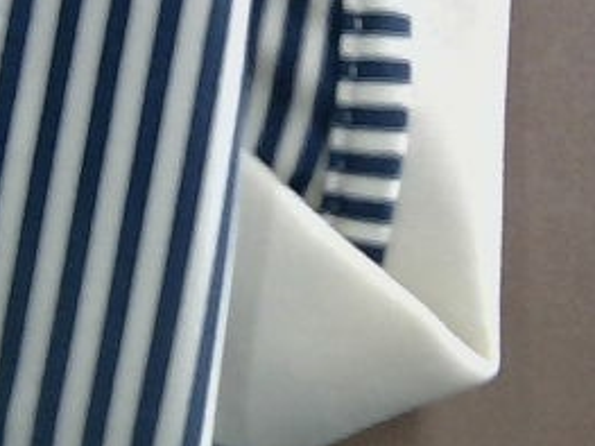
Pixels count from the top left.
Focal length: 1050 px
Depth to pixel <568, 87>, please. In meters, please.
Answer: 0.177 m
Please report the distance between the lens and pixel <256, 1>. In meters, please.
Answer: 0.147 m
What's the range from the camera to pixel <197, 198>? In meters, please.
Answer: 0.133 m
